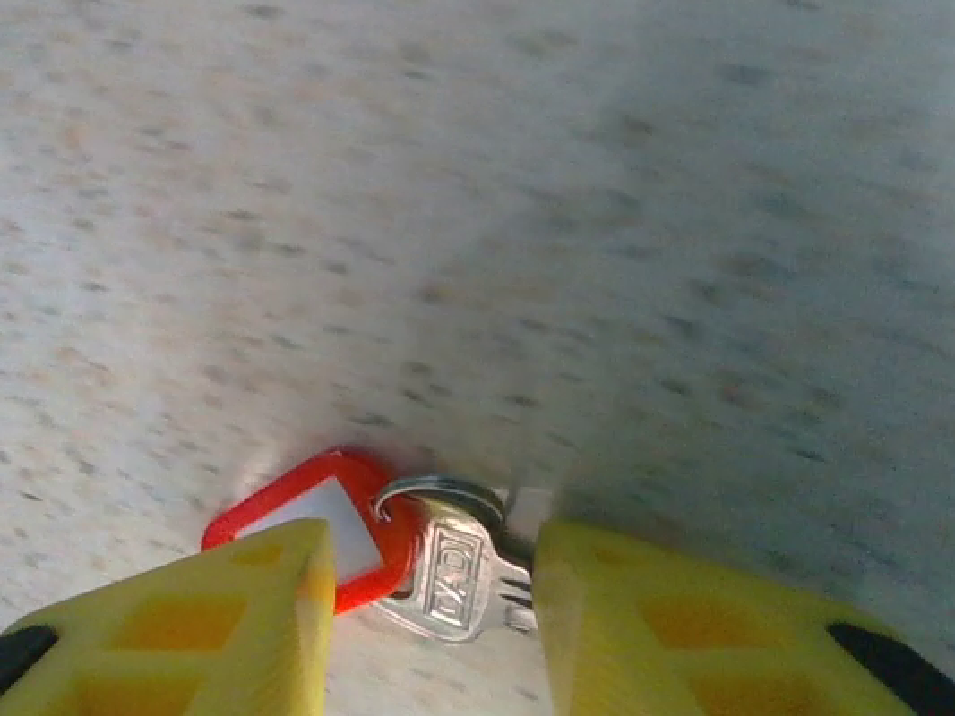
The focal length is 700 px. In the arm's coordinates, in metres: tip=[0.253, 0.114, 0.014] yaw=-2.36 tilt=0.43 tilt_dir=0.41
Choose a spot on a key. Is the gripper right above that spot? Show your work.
Key: pixel (455, 577)
Spot straight below the gripper: (451, 529)
Gap right in the image ≈ 0.000 m
Gap up in the image ≈ -0.008 m
Image right, in the arm's axes = (cos(yaw), sin(yaw)) = (cos(-2.36), sin(-2.36)) = (-0.710, -0.704)
Image up, in the arm's axes = (-sin(yaw), cos(yaw)) = (0.704, -0.710)
Move = gap right · image right + gap up · image up = 0.000 · (-0.710, -0.704) + (-0.008) · (0.704, -0.710) = (-0.006, 0.006) m
Goal = tip + move = (0.253, 0.114) + (-0.006, 0.006) = (0.247, 0.120) m
Length of the move = √((-0.006)² + 0.006²) = 0.008 m
Lined up (within 0.02 m)? 0.008 < 0.02, so yes
